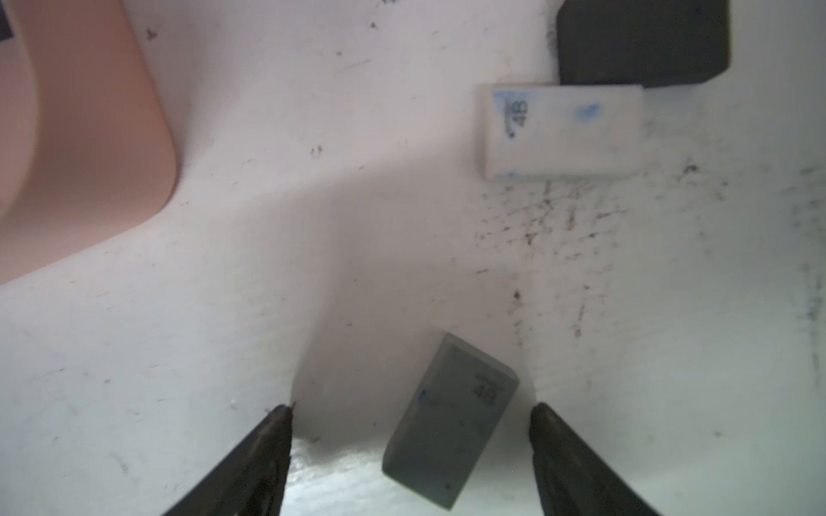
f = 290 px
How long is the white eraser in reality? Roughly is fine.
Roughly 2 inches

